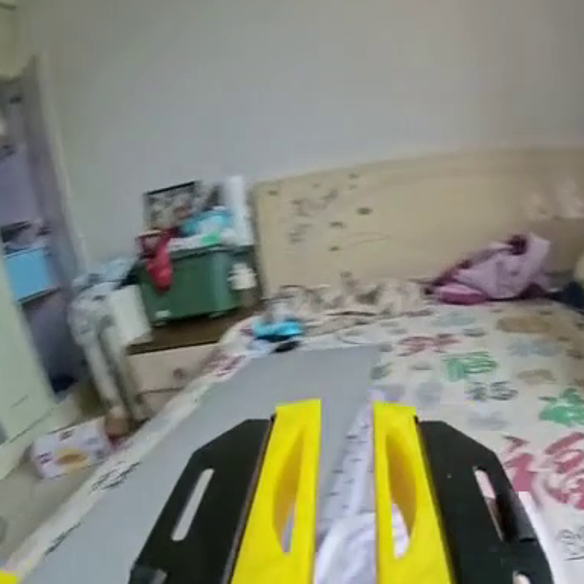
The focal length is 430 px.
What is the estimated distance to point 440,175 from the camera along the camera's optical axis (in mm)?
1972

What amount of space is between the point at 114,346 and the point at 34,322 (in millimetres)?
1022

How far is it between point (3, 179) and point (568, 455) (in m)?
3.317

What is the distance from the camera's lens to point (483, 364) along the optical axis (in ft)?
3.552

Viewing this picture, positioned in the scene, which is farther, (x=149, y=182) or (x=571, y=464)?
(x=149, y=182)

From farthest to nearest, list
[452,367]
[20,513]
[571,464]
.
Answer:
[20,513] > [452,367] > [571,464]

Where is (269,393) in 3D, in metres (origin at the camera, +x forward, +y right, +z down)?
(1.173, -0.065, 0.277)

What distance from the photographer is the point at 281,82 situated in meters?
2.149

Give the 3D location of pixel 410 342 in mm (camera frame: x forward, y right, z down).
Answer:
(1378, 389, 155)

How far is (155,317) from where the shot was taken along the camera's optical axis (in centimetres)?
223.3

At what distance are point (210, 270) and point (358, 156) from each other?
2.947 feet

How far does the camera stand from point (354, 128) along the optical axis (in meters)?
2.091

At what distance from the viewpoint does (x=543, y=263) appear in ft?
5.340

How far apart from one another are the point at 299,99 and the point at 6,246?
1.997m

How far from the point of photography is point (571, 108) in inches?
69.19

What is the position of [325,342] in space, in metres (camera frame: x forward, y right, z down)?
(1.549, 0.120, 0.177)

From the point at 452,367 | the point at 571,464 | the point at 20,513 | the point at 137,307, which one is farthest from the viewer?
the point at 137,307

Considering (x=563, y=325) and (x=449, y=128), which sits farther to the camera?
(x=449, y=128)

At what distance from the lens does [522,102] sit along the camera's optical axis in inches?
71.88

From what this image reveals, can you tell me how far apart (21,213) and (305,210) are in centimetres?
197.0

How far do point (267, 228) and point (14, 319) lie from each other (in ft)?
5.319

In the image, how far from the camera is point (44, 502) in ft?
5.602

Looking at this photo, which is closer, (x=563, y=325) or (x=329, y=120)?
(x=563, y=325)
